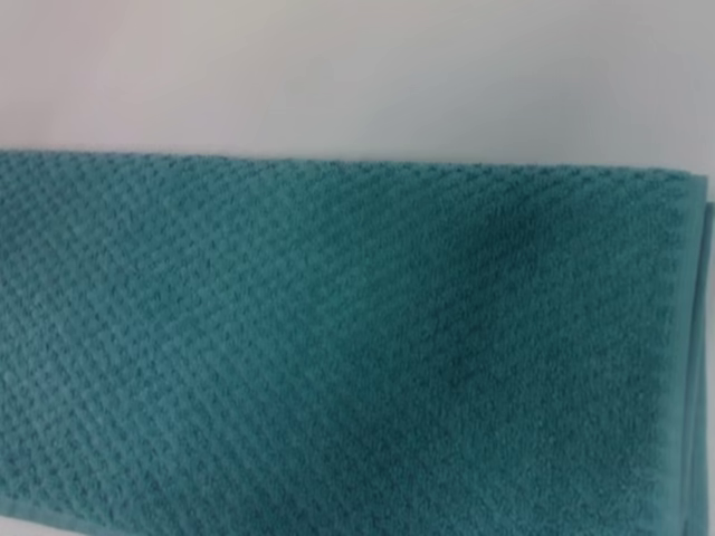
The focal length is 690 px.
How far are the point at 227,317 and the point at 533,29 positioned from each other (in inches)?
6.68

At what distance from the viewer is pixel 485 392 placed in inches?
10.35

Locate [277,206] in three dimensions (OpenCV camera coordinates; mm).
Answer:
(-25, -23, 287)

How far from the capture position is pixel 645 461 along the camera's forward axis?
247 millimetres

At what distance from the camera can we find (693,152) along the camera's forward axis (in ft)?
0.876

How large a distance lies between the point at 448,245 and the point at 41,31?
20.2 cm

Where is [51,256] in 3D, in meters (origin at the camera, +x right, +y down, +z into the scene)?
(-0.124, -0.003, 0.302)

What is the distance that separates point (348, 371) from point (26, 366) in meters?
0.139

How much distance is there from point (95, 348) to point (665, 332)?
0.225 meters

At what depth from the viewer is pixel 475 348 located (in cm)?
26.6

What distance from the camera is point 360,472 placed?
26.8 centimetres

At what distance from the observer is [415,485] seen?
26.3cm

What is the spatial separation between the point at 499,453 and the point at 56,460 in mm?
181

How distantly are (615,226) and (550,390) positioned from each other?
6.6 centimetres

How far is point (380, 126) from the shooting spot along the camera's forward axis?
28.6cm

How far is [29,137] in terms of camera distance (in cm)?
30.6

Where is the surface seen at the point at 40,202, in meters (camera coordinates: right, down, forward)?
(-0.130, -0.026, 0.305)

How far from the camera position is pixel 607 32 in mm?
276
